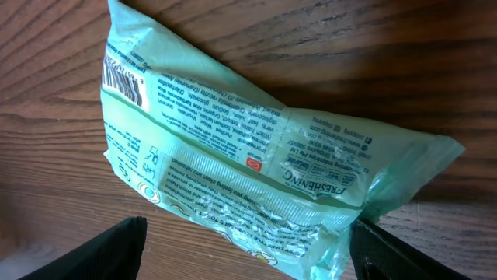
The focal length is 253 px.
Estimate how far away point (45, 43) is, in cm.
13.2
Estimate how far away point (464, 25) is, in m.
0.07
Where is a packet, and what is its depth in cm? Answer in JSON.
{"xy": [249, 171], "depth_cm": 8.6}
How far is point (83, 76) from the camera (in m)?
0.13
